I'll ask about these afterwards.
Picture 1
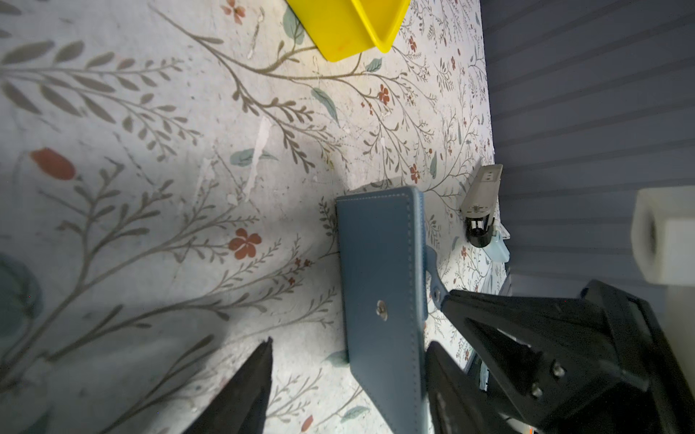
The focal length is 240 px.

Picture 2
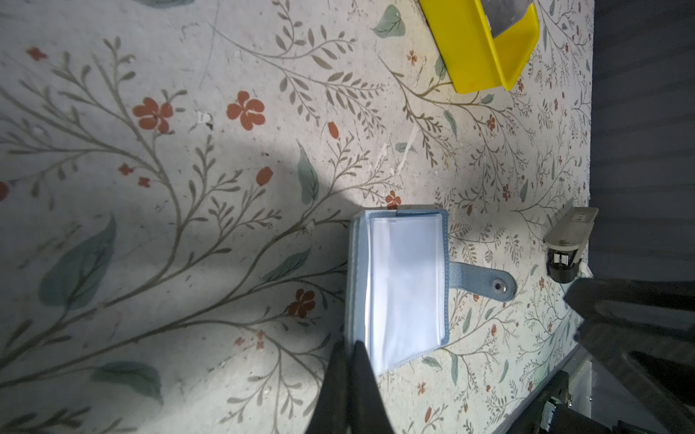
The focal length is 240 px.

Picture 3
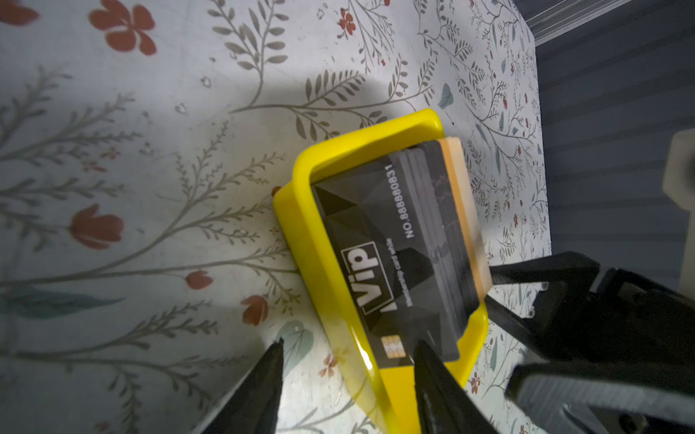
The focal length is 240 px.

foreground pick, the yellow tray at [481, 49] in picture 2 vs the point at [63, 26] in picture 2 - the point at [63, 26] in picture 2
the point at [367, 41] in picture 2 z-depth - 0.155 m
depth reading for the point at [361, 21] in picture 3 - 0.149 m
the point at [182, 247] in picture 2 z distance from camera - 0.101 m
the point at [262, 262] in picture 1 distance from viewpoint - 0.118 m
